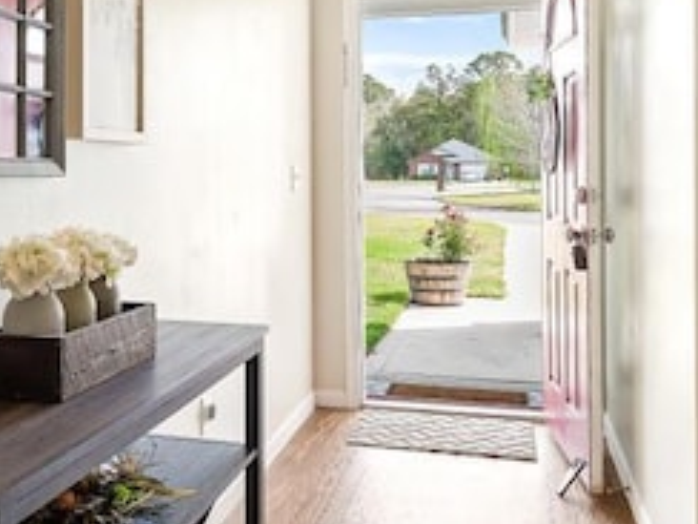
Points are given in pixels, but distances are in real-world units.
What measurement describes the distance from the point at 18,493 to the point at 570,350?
2.70 meters

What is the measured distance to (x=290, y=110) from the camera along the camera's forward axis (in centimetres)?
370

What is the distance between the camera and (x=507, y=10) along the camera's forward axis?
4977 millimetres

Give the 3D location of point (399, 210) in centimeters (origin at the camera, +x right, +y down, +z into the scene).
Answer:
(34, -39, 628)

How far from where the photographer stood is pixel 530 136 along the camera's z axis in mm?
5957

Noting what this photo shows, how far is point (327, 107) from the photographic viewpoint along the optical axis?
4056 mm

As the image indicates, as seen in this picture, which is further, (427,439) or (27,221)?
(427,439)

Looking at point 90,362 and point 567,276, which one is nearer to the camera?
point 90,362

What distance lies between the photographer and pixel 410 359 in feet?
16.9

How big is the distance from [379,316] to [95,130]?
4.19 meters

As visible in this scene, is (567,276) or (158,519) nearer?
(158,519)

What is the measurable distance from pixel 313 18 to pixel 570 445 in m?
2.17

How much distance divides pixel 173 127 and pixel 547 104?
197 cm

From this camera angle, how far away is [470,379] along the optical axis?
4772 millimetres

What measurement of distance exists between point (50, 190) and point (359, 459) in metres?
2.06

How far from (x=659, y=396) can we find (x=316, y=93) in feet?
6.95

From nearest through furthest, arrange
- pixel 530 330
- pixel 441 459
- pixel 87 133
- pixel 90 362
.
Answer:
1. pixel 90 362
2. pixel 87 133
3. pixel 441 459
4. pixel 530 330

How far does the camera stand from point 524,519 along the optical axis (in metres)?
3.02

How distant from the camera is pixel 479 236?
645 cm

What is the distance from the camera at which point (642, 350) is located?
2.99m

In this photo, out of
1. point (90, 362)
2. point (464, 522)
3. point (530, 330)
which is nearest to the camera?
point (90, 362)

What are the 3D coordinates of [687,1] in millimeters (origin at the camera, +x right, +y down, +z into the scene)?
(796, -624, 2066)

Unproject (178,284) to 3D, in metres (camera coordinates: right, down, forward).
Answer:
(-0.50, 0.06, 2.51)
